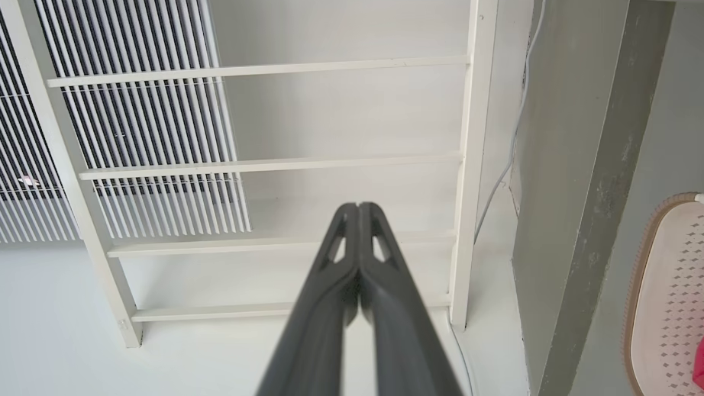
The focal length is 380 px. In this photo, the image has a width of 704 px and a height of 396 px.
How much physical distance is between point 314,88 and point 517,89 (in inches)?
20.19

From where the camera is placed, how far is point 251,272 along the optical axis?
3.502 ft

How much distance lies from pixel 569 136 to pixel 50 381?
55.40 inches

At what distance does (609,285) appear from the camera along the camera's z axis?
28.73 inches

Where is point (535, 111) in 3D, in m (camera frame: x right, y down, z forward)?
(0.411, -0.195, 0.828)

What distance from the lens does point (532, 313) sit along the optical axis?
91.1 centimetres

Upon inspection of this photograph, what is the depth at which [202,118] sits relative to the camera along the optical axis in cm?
84.9

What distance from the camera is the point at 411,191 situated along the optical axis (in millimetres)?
1075

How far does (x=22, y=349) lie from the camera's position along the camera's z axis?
101.5cm

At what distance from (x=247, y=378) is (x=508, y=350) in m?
0.679

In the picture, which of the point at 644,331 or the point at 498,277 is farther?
the point at 498,277

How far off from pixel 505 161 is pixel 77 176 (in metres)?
1.064

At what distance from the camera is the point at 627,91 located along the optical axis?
57.6 cm

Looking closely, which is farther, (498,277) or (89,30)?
(498,277)

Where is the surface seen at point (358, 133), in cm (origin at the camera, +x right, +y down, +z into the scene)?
(1.9, -17.8, 101.6)

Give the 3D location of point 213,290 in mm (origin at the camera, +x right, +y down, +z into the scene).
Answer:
(-388, 260, 1051)

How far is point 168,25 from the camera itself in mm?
753

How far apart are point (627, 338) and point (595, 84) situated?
397 millimetres

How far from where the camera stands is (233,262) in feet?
3.532

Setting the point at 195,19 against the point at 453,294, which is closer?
the point at 195,19

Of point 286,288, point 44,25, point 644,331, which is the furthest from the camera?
point 286,288

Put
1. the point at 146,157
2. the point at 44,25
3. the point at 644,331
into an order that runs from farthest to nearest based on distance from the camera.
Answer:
the point at 146,157 > the point at 44,25 > the point at 644,331

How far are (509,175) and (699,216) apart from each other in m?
0.648
